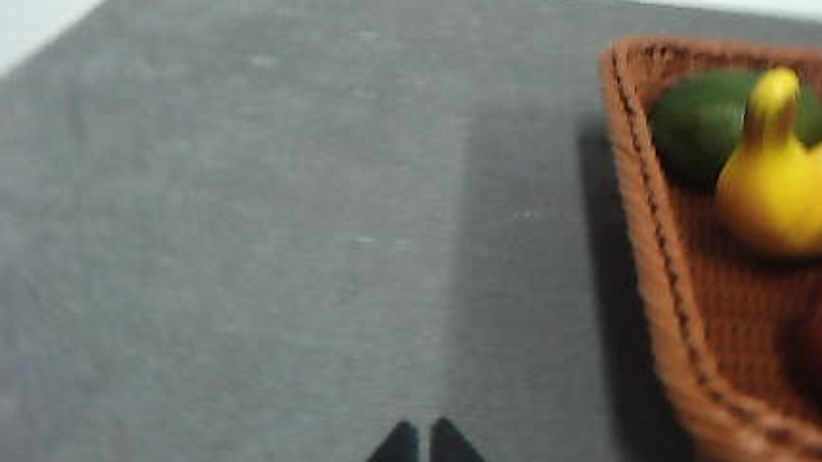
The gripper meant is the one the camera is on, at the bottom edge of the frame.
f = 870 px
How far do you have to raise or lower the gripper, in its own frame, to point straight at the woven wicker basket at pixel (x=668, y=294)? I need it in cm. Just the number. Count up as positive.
-3.4
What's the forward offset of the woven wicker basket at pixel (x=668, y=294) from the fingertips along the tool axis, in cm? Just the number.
12.8
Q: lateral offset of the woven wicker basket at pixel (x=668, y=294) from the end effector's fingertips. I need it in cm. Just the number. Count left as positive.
-7.0
